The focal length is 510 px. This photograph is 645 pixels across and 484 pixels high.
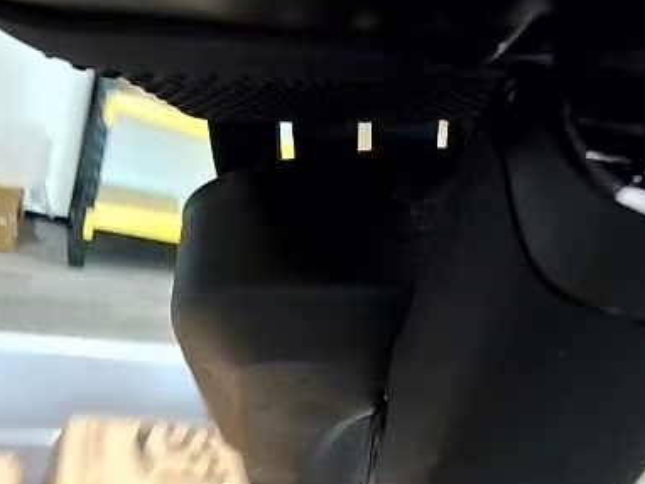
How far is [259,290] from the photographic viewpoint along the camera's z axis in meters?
0.084

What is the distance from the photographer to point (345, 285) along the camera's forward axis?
0.081 meters

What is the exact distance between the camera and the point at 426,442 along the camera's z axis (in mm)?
74

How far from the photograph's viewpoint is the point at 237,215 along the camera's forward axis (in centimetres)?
8.9

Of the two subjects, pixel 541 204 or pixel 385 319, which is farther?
pixel 385 319

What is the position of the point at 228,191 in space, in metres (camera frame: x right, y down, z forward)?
(-0.016, -0.009, 0.092)

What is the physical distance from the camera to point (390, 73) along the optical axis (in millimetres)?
59

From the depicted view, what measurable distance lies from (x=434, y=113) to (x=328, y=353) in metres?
0.043

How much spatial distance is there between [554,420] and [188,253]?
65 mm

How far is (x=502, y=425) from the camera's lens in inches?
2.55

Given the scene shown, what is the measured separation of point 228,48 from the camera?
57 mm

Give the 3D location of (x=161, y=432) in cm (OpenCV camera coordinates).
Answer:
(-12.7, 15.3, 42.7)

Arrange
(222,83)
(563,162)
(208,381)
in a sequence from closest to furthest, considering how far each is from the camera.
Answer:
(563,162) < (222,83) < (208,381)

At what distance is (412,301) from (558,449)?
0.027m

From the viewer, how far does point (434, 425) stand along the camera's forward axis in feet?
0.233

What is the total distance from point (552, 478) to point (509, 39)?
2.24 inches

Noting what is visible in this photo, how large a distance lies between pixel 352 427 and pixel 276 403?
0.050 feet

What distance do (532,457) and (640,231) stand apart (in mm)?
35

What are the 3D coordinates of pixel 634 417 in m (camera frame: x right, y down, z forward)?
(0.038, 0.021, 0.060)

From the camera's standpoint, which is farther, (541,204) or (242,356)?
(242,356)

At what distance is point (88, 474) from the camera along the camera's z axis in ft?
1.217

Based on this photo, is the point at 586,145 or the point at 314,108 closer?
the point at 586,145

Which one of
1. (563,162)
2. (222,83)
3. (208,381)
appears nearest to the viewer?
(563,162)
